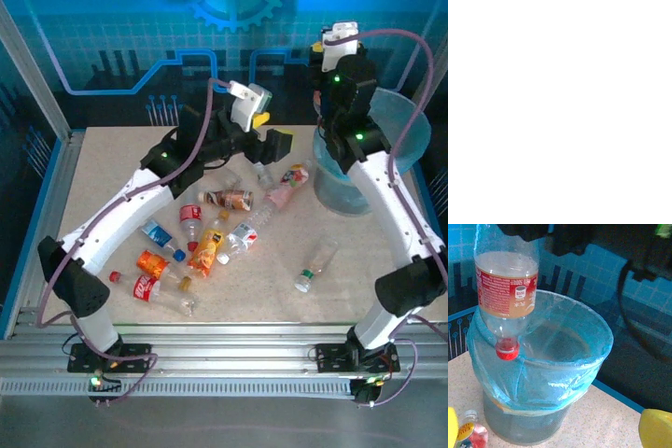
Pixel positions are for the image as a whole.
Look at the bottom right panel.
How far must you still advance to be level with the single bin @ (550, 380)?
19.2 cm
